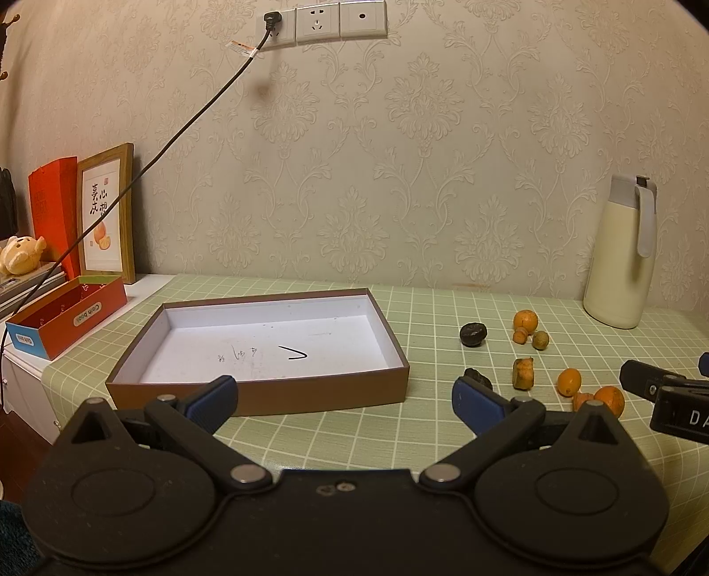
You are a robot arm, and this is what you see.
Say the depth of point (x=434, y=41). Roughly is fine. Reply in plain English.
It's about 44 cm away.

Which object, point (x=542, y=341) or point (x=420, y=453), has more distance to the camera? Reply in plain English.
Point (x=542, y=341).

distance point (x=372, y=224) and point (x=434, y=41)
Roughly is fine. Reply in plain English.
Approximately 38 cm.

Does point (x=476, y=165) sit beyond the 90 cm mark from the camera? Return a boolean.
False

